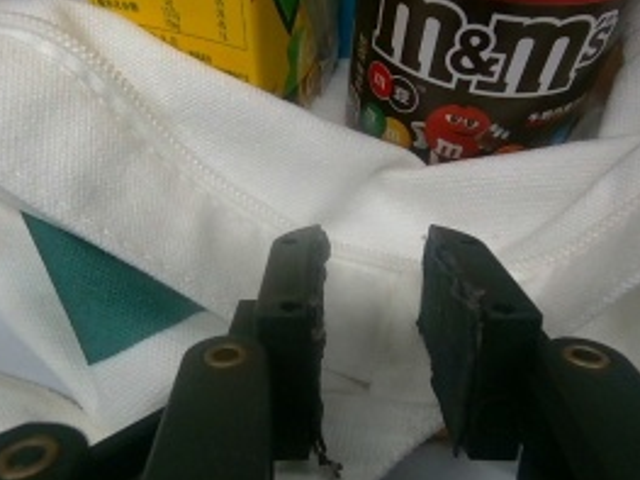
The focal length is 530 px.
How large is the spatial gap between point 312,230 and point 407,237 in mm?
34

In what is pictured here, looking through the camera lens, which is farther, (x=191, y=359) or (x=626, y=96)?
(x=626, y=96)

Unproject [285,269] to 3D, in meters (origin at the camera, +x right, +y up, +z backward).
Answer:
(-0.005, -0.005, -0.082)

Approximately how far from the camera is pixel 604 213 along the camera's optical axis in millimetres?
104

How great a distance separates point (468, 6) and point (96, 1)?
0.261 ft

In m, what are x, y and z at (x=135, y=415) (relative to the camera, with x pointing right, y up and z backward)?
(-0.032, -0.030, -0.091)

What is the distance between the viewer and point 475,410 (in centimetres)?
7.2

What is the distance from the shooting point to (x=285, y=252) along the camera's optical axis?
87mm

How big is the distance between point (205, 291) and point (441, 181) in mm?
56

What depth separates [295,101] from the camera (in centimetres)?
14.4

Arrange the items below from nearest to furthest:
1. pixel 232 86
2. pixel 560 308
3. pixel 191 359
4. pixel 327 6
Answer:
pixel 191 359
pixel 560 308
pixel 232 86
pixel 327 6

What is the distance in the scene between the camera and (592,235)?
10.3cm

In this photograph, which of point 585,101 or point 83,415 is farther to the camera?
point 585,101

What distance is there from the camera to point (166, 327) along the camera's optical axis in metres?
0.10

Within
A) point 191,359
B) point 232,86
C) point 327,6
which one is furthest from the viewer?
point 327,6

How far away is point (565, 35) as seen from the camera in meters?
0.11

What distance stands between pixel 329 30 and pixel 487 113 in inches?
2.33

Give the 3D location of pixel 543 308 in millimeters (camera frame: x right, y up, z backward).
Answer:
(40, -12, -93)

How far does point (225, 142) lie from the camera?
11.5cm

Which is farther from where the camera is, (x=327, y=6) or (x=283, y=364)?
(x=327, y=6)

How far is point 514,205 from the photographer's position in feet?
0.38

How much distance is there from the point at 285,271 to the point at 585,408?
44mm

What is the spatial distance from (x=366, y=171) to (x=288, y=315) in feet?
0.19
